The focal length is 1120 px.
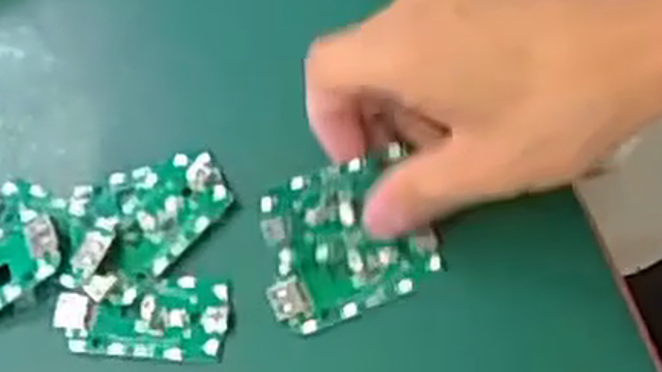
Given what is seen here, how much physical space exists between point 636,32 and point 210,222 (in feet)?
0.587

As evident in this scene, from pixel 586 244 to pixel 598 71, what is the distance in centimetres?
8.9

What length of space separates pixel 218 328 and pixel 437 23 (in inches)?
5.56

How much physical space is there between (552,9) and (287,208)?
122mm

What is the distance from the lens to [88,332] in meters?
0.427

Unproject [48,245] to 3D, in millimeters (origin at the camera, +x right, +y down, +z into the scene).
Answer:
(-106, 22, 434)

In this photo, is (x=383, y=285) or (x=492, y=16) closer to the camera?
(x=492, y=16)

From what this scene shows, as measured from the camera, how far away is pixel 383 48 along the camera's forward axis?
0.373 m

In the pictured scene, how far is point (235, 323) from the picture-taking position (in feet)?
1.388

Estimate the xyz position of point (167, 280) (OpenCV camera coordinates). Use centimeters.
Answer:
(-6.1, 3.6, 43.2)

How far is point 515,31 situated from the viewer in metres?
0.361

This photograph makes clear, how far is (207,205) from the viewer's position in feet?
1.445

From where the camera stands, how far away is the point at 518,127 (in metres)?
0.361

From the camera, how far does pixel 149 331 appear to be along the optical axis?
425 mm

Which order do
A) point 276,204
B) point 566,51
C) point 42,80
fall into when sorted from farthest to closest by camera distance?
1. point 42,80
2. point 276,204
3. point 566,51

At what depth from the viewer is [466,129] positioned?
1.214ft

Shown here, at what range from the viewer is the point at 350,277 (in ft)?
1.373

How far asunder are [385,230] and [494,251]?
0.138 ft

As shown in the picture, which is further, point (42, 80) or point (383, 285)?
point (42, 80)

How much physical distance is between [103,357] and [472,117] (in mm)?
166

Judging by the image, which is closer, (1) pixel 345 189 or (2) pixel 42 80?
(1) pixel 345 189

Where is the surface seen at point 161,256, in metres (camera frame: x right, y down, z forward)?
(-0.064, 0.027, 0.436)

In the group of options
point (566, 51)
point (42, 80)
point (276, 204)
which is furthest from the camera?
point (42, 80)
